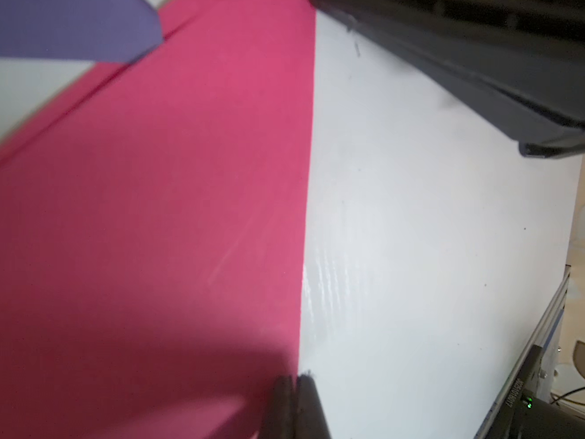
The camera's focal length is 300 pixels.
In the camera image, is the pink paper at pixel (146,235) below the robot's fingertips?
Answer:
no
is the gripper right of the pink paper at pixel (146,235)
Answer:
yes
